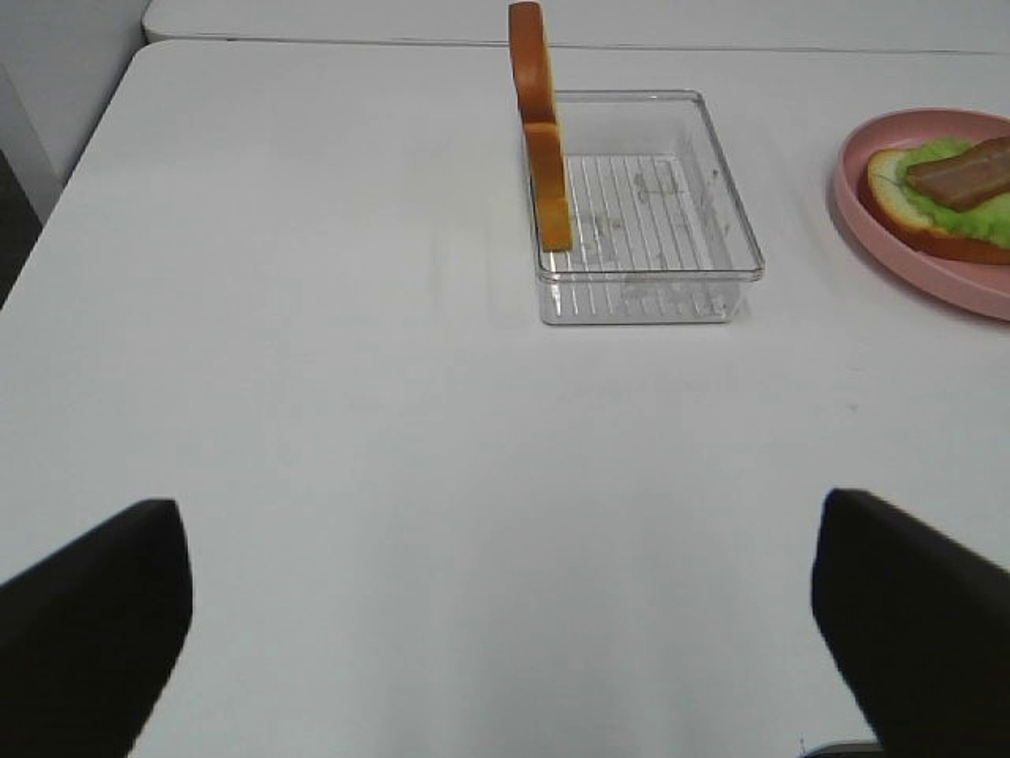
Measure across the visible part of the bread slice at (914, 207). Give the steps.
Physical size: about 9.8 cm
Endpoints: (868, 163), (970, 261)
Size in pixels = sqrt((970 - 868)^2 + (261 - 163)^2) = 141 px
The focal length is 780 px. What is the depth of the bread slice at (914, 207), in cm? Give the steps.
Depth = focal length * physical size / size in pixels = 780 * 9.8 / 141 = 54.2 cm
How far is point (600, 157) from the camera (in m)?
0.597
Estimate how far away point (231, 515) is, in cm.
39.2
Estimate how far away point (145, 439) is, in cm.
41.8
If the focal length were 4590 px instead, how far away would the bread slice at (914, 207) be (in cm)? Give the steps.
Depth = focal length * physical size / size in pixels = 4590 * 9.8 / 141 = 319.0 cm
